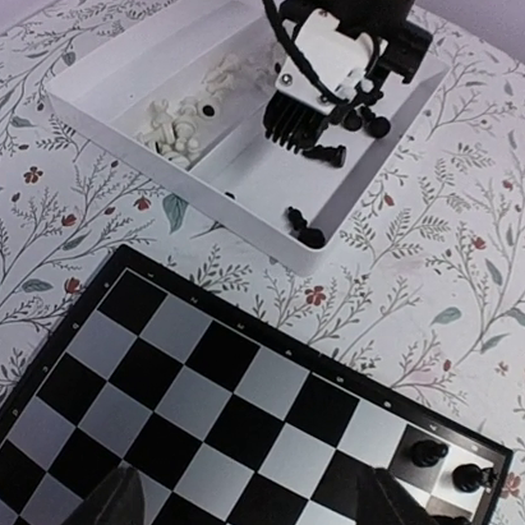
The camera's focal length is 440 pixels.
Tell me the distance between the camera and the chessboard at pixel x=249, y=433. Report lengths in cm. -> About 22.1 centimetres.
